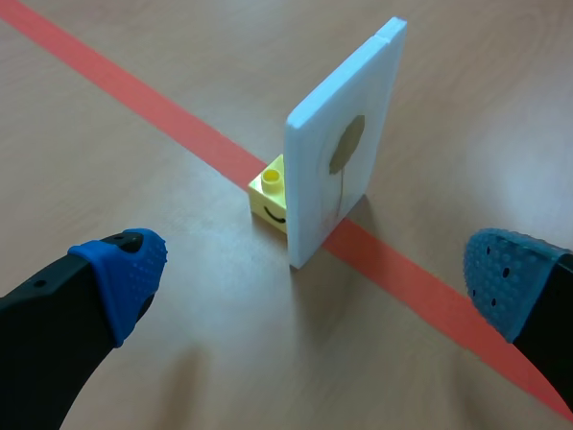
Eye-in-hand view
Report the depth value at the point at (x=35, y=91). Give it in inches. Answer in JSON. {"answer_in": 8.1}
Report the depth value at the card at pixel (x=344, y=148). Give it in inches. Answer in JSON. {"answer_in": 4.8}
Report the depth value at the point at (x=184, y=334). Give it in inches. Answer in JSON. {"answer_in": 5.6}
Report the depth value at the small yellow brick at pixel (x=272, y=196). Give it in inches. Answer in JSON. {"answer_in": 6.0}
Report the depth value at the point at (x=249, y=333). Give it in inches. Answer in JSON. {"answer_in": 5.6}
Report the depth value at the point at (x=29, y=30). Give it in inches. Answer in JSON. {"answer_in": 9.1}
